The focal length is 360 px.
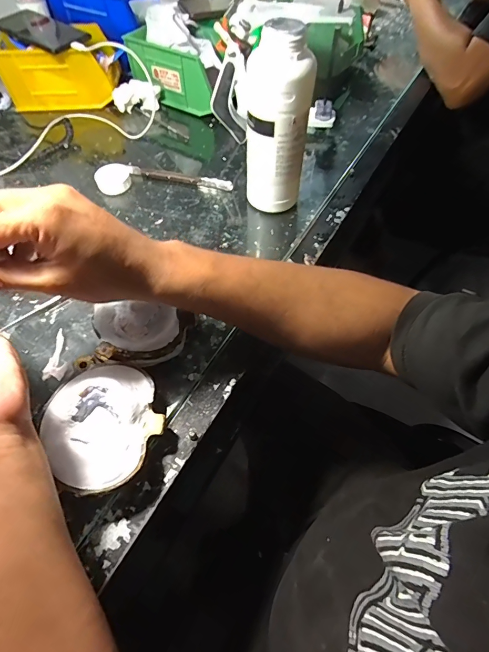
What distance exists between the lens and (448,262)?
1.067 meters

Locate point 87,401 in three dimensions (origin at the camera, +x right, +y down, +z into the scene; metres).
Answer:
(-0.131, 0.063, 0.302)

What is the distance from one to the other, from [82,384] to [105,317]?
0.076 m

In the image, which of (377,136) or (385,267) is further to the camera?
(385,267)

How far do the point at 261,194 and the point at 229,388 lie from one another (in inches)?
10.20

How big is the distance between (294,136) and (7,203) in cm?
29.0

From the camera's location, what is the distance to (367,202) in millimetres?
1174

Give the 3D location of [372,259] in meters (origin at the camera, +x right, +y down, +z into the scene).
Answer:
(0.528, -0.276, 1.500)

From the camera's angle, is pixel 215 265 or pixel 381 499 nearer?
pixel 215 265

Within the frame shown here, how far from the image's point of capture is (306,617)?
0.939 ft

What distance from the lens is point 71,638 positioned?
198 millimetres

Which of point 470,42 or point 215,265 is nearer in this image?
point 215,265

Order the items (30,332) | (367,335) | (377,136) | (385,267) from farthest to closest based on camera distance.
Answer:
1. (385,267)
2. (377,136)
3. (30,332)
4. (367,335)

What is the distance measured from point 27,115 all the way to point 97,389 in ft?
1.878

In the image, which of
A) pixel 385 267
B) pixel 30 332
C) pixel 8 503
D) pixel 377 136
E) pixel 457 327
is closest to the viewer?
pixel 8 503

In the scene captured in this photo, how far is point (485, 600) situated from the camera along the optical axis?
171 mm

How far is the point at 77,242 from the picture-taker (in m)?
0.236

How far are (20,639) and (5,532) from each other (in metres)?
0.051

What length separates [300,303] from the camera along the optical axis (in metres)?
0.309

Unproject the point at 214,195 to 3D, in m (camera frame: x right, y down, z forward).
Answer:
(-0.042, -0.179, 0.497)

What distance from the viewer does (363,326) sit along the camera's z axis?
31.8cm

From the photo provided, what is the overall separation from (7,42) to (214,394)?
0.680 metres

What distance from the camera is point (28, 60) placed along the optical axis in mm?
560
